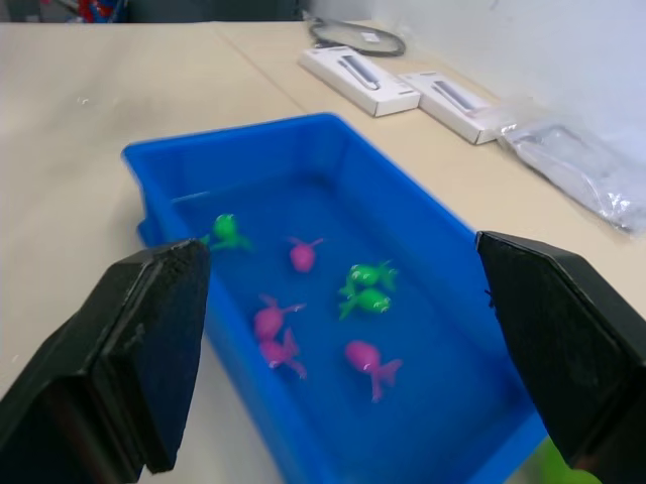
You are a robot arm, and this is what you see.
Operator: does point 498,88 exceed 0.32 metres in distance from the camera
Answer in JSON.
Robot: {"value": true}
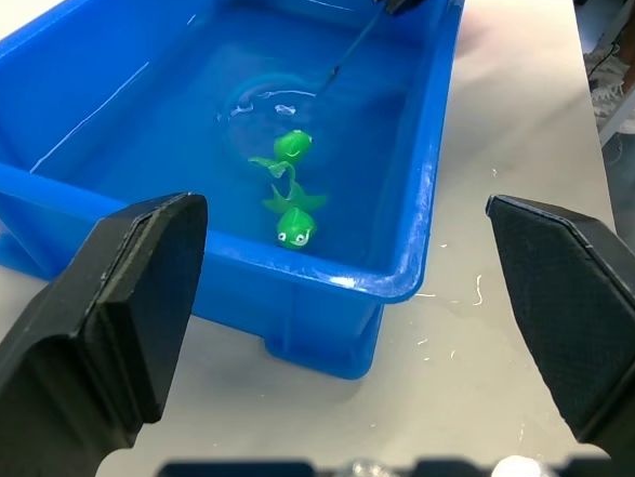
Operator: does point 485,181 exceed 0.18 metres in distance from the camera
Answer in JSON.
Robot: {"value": true}
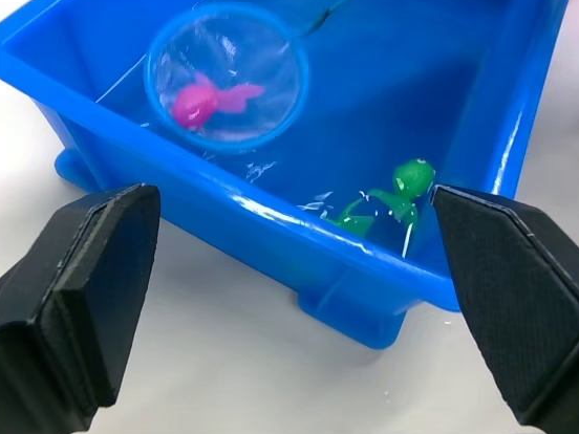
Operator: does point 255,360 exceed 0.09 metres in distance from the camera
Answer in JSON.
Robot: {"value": true}
